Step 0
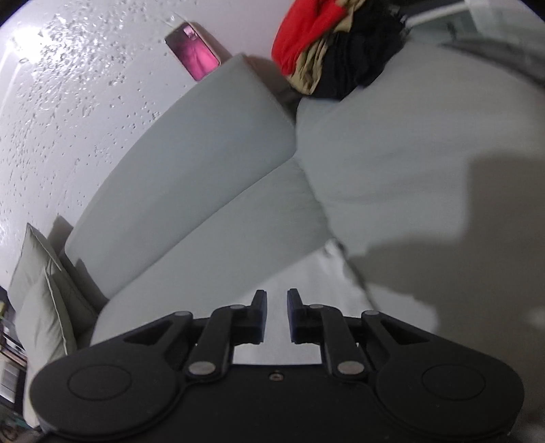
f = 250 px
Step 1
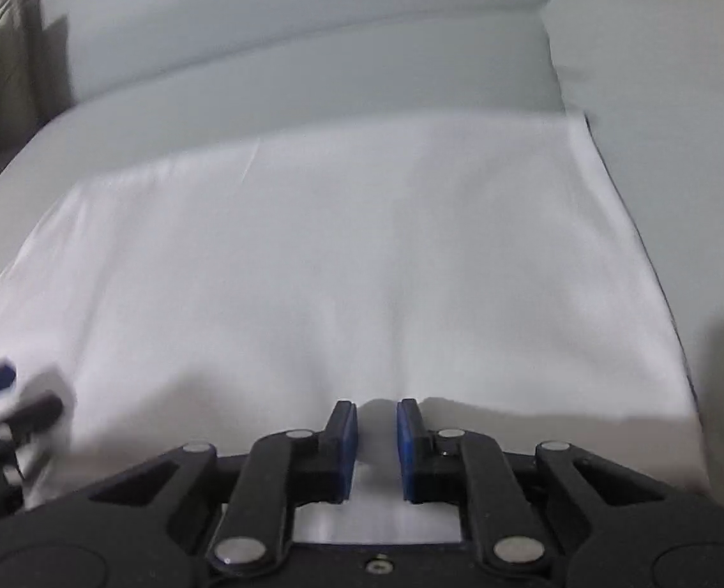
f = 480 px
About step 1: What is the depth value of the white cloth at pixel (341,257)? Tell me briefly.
Approximately 9.8in.

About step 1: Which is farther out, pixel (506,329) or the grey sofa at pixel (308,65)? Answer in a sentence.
The grey sofa at pixel (308,65) is farther.

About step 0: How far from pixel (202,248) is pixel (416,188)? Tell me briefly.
About 14.5in apart.

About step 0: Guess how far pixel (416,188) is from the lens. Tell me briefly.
6.6in.

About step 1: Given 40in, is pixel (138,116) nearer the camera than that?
yes

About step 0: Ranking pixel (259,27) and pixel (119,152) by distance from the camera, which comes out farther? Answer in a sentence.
My answer is pixel (119,152).

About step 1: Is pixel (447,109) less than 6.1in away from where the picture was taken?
no

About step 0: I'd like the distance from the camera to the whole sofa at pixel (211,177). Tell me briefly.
About 19.2in from the camera.

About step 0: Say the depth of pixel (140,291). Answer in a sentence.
It's 20.2in away.

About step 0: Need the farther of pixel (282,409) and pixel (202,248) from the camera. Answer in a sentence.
Pixel (202,248) is more distant.

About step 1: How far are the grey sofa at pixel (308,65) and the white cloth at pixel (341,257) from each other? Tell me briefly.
Somewhere around 12.6in.

